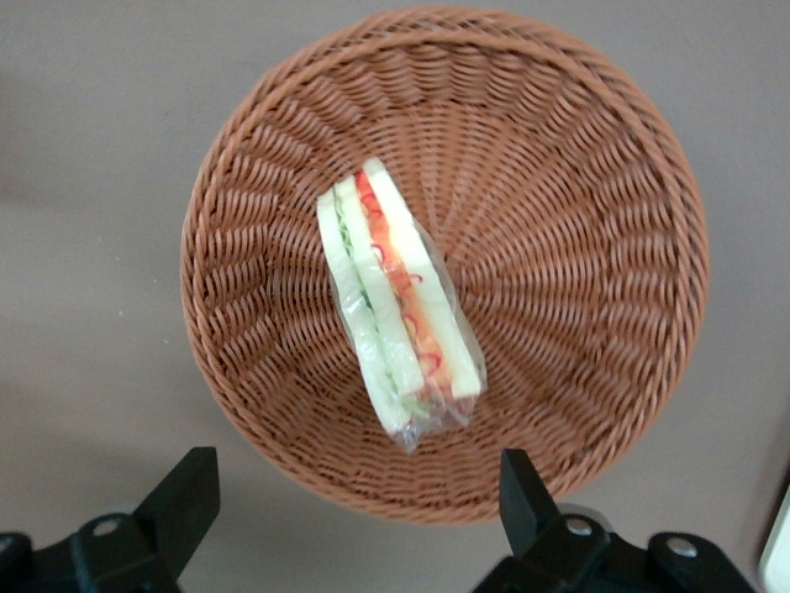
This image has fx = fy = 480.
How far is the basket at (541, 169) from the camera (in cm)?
26.2
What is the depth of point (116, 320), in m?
0.335
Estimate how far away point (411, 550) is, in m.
0.367
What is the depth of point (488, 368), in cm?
31.5
